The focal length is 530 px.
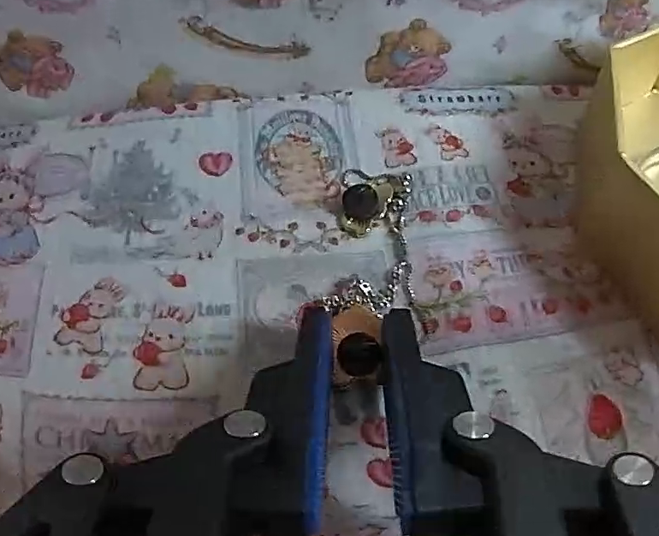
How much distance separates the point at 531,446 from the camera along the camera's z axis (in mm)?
77

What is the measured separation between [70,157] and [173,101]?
41 millimetres

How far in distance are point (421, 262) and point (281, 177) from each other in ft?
0.165

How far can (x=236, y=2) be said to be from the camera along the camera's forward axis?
5.53 inches

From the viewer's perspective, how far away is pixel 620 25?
160 millimetres

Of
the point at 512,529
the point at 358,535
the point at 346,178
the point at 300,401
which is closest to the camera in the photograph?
the point at 512,529

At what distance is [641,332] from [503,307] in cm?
4.5

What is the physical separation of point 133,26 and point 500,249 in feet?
0.431

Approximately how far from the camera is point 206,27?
0.147 meters

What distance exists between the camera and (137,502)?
70 millimetres

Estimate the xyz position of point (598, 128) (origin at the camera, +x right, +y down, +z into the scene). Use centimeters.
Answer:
(8.3, -4.1, 14.2)

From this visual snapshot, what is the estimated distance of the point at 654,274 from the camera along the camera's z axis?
0.125m

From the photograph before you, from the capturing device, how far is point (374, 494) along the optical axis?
0.117 metres

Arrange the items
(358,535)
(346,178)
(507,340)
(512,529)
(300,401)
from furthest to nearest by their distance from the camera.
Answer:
(346,178) → (507,340) → (358,535) → (300,401) → (512,529)

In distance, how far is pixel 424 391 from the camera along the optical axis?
94 mm

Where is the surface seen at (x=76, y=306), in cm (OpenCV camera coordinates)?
(-7.1, 1.3, 13.6)

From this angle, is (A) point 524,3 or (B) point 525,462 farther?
(A) point 524,3

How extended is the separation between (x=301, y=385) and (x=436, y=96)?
0.121m

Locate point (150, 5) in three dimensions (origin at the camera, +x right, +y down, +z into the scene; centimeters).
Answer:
(-5.5, -7.6, 13.6)

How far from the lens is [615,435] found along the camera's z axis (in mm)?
121

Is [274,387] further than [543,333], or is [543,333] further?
[543,333]

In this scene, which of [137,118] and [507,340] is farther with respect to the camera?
[137,118]

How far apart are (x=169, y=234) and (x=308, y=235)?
0.134ft
